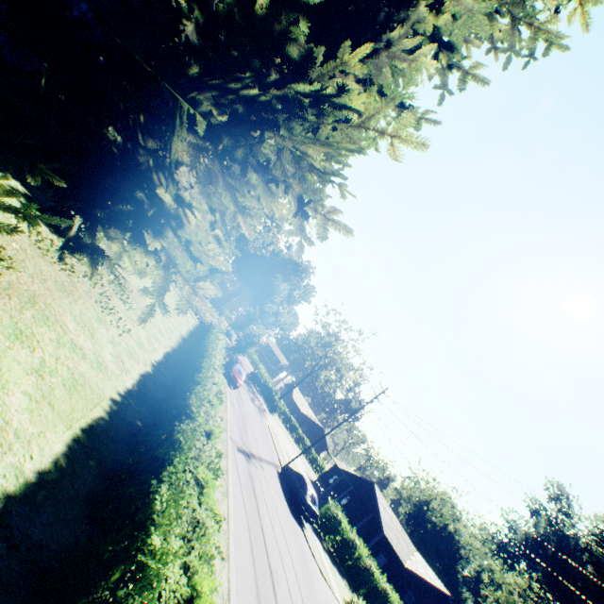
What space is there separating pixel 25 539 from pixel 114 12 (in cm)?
658

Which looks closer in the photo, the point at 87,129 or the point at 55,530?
the point at 55,530

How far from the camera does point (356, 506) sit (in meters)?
40.1

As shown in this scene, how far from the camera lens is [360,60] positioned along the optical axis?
5898 millimetres

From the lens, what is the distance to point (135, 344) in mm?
11414

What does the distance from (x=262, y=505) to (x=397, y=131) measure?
16.1 metres

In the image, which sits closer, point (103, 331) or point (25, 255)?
point (25, 255)

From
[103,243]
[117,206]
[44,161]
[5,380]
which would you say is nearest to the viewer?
[44,161]

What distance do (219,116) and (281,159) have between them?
1.87 m

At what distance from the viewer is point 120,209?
5727 mm

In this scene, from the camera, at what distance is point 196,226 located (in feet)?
17.1

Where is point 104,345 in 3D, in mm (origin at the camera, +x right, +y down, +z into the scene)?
(-5913, 1312, 9031)

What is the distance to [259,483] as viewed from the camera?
16.1m

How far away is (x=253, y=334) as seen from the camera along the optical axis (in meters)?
30.6

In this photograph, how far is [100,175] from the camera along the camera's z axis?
557 cm

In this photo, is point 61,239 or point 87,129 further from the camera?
point 61,239

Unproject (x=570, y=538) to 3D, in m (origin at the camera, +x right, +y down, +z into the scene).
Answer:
(38.54, 33.93, 43.34)

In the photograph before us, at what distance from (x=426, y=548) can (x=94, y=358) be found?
239 feet

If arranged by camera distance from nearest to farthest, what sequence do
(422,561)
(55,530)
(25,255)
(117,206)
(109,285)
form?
(55,530) → (117,206) → (25,255) → (109,285) → (422,561)

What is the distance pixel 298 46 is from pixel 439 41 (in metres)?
5.04

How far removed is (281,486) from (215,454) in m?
18.0

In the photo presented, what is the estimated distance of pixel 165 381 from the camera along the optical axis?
39.7 ft

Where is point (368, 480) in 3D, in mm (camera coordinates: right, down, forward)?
(7807, 20986, 35438)
